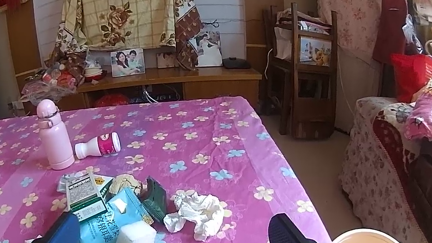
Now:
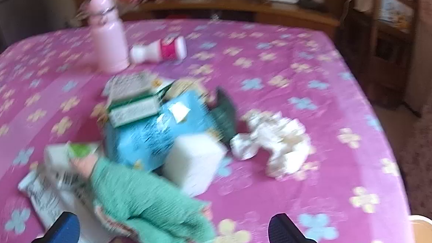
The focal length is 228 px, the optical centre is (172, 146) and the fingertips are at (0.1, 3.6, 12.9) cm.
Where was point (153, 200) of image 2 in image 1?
out of view
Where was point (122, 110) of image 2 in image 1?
[79, 210]
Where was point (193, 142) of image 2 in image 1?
[132, 229]
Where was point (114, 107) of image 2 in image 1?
[72, 209]
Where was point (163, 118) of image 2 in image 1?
[109, 212]
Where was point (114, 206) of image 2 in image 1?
out of view
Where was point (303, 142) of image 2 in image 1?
[220, 210]
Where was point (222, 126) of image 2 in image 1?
[154, 210]
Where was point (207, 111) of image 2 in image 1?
[140, 202]
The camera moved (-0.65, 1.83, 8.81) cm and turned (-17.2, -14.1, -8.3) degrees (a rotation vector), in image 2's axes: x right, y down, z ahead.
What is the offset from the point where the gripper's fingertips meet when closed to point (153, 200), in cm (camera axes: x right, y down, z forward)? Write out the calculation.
In image 1: out of view, so can't triangulate
Depth by eye ≈ 17.6 cm
Right of the camera = (x - centre x) × depth / focal length = (153 - 172) × 17.6 / 228 = -1.5 cm
Down from the camera = (y - centre y) × depth / focal length = (200 - 146) × 17.6 / 228 = 4.2 cm
From the fingertips = (right, down, depth) - fingertips = (-1.5, 4.2, 17.6) - (0.1, 3.6, 12.9) = (-1.6, 0.6, 4.7) cm
Between the fingers? no
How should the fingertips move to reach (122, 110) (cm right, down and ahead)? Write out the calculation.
In image 1: (79, 210)
Lens distortion: too large to triangulate
Depth by eye ≈ 22.4 cm
Right of the camera = (x - centre x) × depth / focal length = (122 - 172) × 22.4 / 228 = -4.9 cm
Down from the camera = (y - centre y) × depth / focal length = (110 - 146) × 22.4 / 228 = -3.5 cm
From the fingertips = (right, down, depth) - fingertips = (-4.9, -3.5, 22.4) - (0.1, 3.6, 12.9) = (-5.0, -7.1, 9.5) cm
Between the fingers? no
